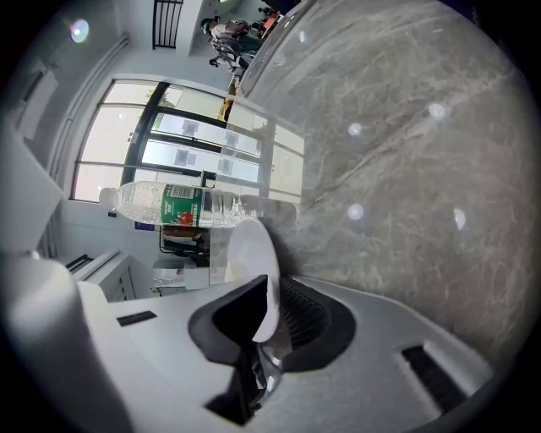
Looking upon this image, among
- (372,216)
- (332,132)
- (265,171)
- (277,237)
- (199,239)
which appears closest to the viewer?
(372,216)

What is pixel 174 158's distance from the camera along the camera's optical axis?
2.81 meters

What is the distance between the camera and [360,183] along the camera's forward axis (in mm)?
72

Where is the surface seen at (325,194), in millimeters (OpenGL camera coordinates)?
(42, 15, -94)

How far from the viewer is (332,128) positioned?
89 mm

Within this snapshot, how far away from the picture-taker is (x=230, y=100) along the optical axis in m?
2.89

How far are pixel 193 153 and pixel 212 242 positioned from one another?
12.055ft

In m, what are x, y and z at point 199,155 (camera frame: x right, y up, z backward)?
(-2.023, 1.659, -3.171)

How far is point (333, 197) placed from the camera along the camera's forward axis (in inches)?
3.49

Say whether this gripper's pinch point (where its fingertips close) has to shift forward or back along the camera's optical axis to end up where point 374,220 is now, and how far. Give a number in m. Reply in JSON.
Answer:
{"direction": "back", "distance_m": 0.043}

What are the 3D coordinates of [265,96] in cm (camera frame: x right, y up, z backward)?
(-1.3, 23.9, -20.7)

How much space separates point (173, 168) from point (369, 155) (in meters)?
3.97

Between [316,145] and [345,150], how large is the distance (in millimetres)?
30

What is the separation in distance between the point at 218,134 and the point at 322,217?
4.35m

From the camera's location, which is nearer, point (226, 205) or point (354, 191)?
point (354, 191)

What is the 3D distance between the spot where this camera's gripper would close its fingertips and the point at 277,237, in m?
0.05

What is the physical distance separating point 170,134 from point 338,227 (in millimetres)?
4402

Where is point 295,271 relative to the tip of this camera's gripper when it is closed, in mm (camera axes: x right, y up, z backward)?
(30, -2, -9)

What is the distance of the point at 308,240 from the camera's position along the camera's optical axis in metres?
0.11

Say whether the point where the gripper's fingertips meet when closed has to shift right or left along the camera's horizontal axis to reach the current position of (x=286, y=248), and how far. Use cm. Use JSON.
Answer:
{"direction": "right", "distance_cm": 2.3}

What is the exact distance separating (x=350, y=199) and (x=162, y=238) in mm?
3272

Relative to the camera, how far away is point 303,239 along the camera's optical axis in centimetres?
11.0

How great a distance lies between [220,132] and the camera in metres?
3.36

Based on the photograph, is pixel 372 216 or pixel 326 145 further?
pixel 326 145

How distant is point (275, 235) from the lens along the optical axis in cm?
14.7

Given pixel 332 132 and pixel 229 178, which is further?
pixel 229 178

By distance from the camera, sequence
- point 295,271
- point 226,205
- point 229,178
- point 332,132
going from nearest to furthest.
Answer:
point 332,132, point 295,271, point 226,205, point 229,178
